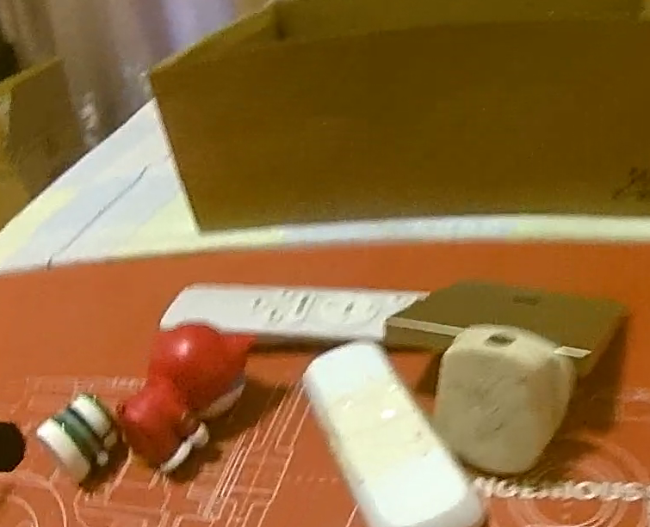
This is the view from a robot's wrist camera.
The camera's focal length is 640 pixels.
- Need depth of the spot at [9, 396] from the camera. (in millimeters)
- approximately 354mm
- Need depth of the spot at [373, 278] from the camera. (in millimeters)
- approximately 361mm
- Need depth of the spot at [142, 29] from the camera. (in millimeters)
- approximately 1705mm
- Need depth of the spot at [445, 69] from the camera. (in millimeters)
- approximately 343mm
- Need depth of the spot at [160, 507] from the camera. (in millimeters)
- approximately 249mm
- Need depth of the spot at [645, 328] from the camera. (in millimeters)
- approximately 273mm
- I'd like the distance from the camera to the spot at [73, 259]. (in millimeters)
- approximately 492mm
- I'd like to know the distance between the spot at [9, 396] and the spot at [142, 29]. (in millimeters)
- approximately 1581mm
